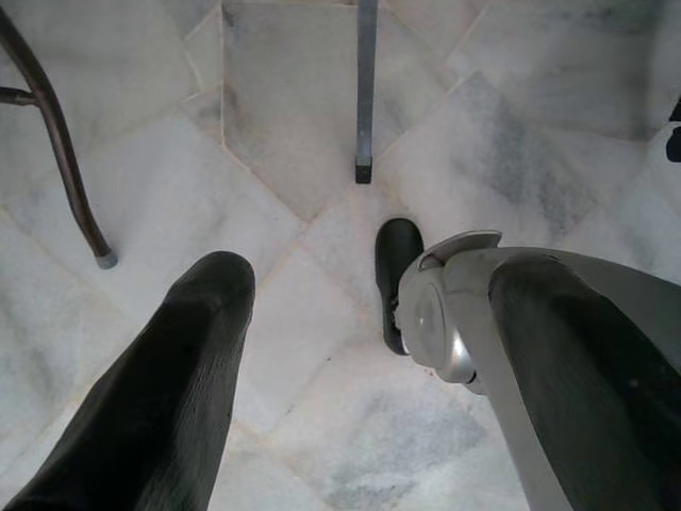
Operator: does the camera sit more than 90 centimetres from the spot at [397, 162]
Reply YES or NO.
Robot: NO
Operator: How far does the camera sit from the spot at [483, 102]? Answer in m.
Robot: 0.605 metres
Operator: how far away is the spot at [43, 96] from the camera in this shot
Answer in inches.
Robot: 17.9 inches
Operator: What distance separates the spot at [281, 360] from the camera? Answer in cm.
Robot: 62.3 centimetres
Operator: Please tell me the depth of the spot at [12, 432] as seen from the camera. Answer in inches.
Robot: 25.0 inches
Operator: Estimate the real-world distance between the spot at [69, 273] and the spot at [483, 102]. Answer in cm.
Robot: 64.5 centimetres
